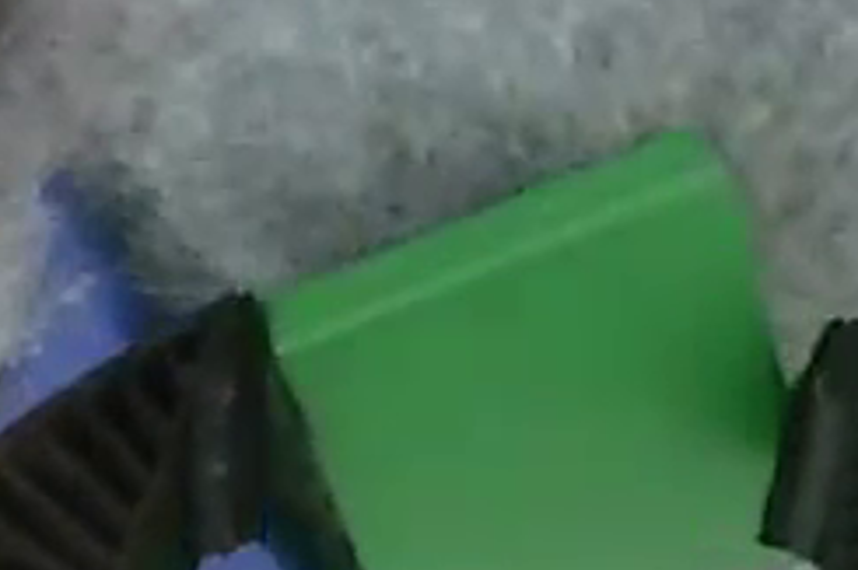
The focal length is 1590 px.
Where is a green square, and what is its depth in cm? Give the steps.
Location: (537, 386)
Endpoints: (340, 505), (764, 331)
Size in pixels = √((764 - 340)² + (505 - 331)²) = 458 px
Physical size ≈ 3.3 cm
Distance = focal length · physical size / size in pixels = 1590 · 3.3 / 458 = 11.5 cm
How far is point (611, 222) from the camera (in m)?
0.109
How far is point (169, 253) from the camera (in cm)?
12.4
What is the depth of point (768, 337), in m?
0.114
